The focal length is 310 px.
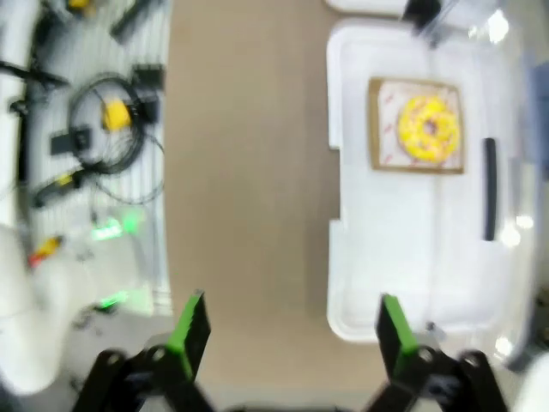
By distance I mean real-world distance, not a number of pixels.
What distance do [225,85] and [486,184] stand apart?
0.38 m

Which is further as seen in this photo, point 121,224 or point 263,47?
point 121,224

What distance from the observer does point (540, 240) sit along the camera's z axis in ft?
1.30

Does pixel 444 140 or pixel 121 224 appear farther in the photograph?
pixel 121 224

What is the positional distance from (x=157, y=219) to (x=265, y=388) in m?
0.40

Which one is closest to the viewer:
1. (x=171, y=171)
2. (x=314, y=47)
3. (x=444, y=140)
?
(x=444, y=140)

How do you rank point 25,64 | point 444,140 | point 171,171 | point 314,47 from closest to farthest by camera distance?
point 444,140
point 314,47
point 171,171
point 25,64

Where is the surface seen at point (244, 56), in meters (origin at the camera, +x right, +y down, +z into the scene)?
(-0.047, -0.239, 0.431)

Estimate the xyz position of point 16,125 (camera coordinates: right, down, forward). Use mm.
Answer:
(-674, -228, 584)

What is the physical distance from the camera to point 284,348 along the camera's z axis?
473 millimetres

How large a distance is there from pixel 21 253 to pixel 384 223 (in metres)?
0.53

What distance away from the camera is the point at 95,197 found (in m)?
0.63

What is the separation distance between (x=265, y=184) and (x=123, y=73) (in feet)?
1.50

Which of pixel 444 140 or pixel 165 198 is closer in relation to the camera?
pixel 444 140

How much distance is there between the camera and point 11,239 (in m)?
0.31

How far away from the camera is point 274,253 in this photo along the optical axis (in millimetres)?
460

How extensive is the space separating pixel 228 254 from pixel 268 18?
373mm

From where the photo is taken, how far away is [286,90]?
1.416 ft

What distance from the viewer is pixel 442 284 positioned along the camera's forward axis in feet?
1.39

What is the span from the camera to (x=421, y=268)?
1.396ft

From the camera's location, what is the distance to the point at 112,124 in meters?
0.58

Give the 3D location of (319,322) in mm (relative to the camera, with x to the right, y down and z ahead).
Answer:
(68, 169, 463)

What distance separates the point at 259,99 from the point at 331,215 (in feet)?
0.66
